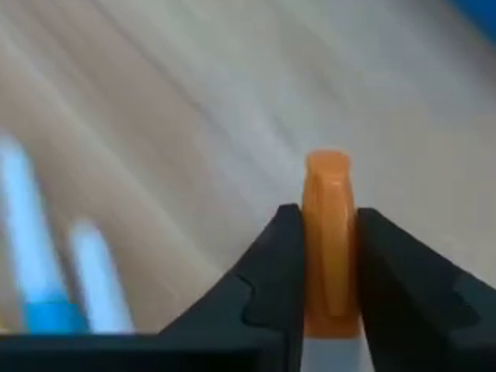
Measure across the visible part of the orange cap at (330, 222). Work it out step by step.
Real size ≈ 3.7 cm
Endpoints: (330, 150), (332, 336)
Size in pixels = sqrt((332 - 330)^2 + (336 - 150)^2) = 186 px
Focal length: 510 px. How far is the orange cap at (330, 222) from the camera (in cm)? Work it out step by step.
Depth = focal length * real size / size in pixels = 510 * 3.7 / 186 = 10.1 cm
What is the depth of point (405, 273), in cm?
7.4
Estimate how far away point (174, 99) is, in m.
0.181
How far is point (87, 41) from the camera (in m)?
0.183
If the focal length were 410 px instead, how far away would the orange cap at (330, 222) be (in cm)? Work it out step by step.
Depth = focal length * real size / size in pixels = 410 * 3.7 / 186 = 8.2 cm
